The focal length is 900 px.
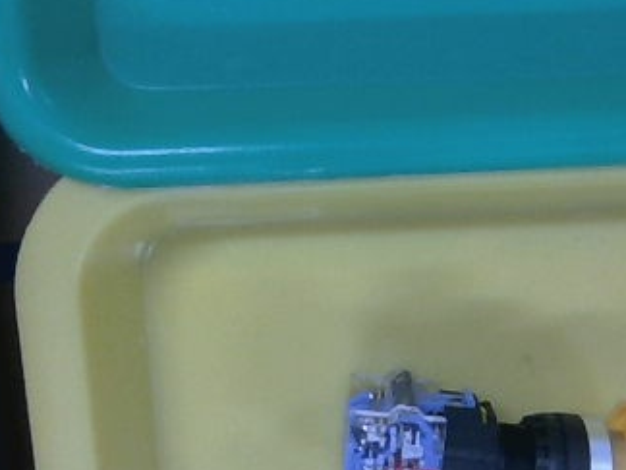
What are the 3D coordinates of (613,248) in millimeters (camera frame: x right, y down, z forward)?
(79, 4, 233)

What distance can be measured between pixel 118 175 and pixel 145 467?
8.3cm

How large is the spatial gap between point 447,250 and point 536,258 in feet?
0.08

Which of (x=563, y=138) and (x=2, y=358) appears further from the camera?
(x=2, y=358)

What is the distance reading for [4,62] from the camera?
191 millimetres

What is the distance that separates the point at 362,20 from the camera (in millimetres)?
218

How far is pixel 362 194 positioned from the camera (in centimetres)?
21.0

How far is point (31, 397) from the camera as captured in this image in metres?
0.21

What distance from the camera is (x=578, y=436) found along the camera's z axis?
0.707 ft

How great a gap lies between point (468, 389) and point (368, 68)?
0.09 metres

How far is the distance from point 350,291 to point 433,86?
0.06 meters

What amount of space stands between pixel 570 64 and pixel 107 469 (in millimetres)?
149

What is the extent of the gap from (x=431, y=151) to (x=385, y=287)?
0.162 feet

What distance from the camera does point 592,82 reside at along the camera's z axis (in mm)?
214

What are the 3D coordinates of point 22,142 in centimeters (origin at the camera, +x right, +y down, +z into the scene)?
(-6.2, -2.0, 19.5)

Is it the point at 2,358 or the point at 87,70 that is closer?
the point at 87,70

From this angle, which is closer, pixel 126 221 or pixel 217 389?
pixel 126 221

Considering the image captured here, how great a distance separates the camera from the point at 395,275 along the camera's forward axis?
0.765ft

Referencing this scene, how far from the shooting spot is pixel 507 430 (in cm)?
22.1

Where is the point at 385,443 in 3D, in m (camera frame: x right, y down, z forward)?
(0.017, 0.050, 0.212)

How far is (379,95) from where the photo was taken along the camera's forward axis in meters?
0.21
